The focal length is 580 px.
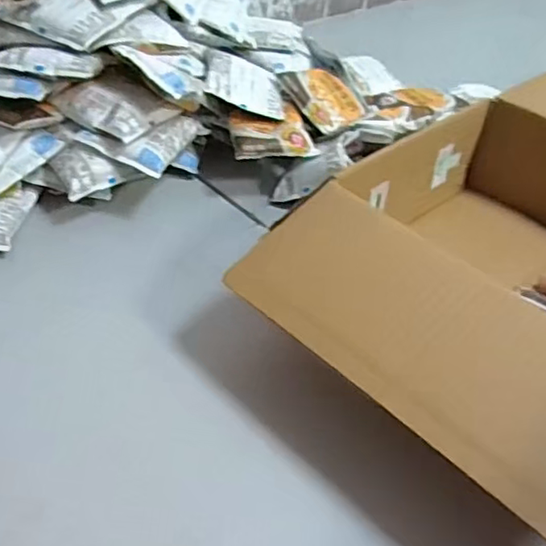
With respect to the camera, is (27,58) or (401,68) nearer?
(27,58)

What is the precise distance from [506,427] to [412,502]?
0.11m

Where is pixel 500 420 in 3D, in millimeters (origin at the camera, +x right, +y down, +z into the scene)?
(146, 96, 373)

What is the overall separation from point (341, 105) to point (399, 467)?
0.46m

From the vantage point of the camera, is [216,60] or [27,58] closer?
[27,58]

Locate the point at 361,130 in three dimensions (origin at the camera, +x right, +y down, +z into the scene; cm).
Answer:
(9.4, -15.2, 65.2)

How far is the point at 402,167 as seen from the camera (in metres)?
0.59

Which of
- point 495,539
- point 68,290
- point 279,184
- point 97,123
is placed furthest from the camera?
point 279,184

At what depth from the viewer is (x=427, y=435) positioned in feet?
1.21

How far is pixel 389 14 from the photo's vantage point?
4.372 feet

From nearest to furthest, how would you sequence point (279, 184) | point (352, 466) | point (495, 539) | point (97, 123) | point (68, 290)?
point (495, 539) < point (352, 466) < point (68, 290) < point (97, 123) < point (279, 184)

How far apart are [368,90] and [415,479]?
2.048 ft

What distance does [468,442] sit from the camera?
36.4cm

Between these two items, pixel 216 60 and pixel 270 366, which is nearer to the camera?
pixel 270 366

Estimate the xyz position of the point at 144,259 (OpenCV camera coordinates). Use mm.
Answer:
(-128, -12, 573)

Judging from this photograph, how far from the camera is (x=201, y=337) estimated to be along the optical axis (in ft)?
1.61

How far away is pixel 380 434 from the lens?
456 millimetres

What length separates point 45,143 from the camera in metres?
0.60

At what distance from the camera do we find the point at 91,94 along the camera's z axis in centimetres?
61.0

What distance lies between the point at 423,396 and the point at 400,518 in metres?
0.11

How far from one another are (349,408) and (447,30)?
3.597 ft

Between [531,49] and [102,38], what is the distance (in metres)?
0.97

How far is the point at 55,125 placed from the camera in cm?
61.6
